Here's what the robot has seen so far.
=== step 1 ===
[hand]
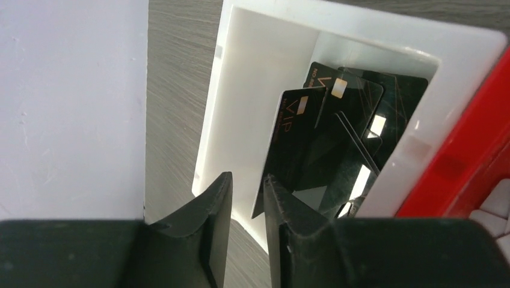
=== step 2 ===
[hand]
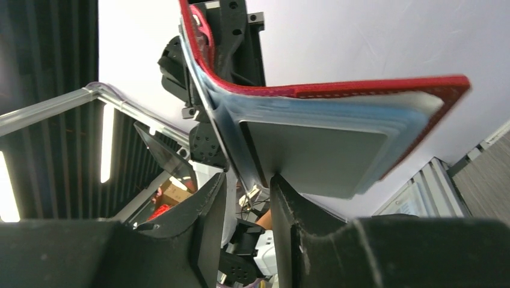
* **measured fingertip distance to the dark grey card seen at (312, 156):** 0.046 metres
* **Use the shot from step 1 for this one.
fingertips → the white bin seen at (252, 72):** 0.067 metres
